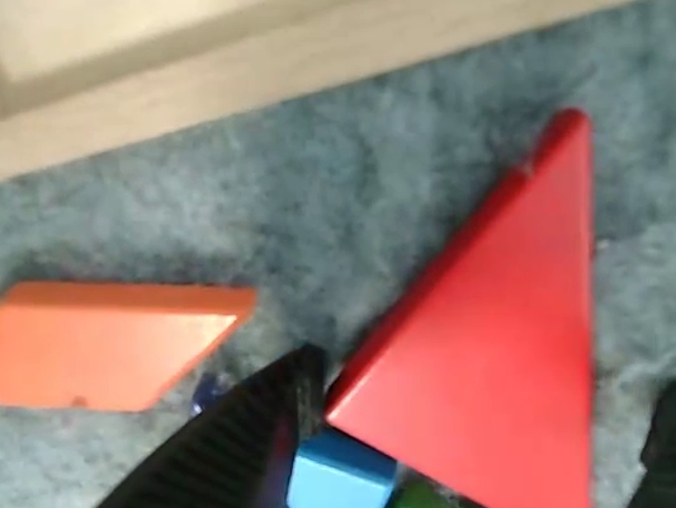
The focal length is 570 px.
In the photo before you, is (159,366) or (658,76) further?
(159,366)

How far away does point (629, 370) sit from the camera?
0.107 metres

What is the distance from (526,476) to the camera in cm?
11.1

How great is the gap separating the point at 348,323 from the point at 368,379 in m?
0.012

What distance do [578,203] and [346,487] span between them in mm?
72

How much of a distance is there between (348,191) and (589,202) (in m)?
0.039

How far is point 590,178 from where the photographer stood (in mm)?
85

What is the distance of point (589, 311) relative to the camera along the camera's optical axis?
0.094 metres

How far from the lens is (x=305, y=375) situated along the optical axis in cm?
10.6

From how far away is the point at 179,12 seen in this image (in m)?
0.087

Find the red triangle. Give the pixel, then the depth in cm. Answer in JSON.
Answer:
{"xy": [490, 368], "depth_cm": 10.1}

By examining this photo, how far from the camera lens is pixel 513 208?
3.43 inches

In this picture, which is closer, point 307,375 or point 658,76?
point 658,76

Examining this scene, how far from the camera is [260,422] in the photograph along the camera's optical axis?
0.318 ft

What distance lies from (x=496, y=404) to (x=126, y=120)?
3.13 inches

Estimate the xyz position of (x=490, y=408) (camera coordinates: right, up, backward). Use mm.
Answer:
(28, -28, -105)

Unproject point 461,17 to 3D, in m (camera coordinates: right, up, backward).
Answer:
(0.017, 0.032, -0.077)
